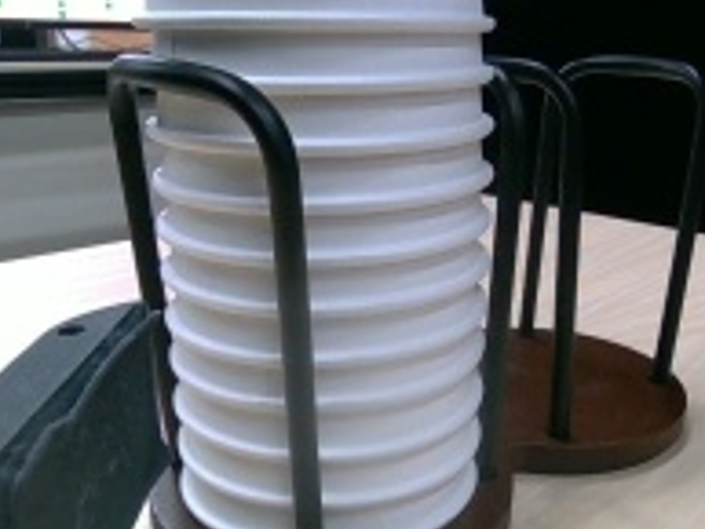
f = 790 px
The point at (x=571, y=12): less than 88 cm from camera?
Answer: no
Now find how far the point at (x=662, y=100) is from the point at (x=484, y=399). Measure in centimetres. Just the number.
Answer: 104.7
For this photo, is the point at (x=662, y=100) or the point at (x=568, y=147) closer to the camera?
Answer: point at (x=568, y=147)
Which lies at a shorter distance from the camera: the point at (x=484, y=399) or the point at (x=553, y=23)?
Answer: point at (x=484, y=399)
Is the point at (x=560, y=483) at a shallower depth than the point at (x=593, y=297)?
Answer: yes
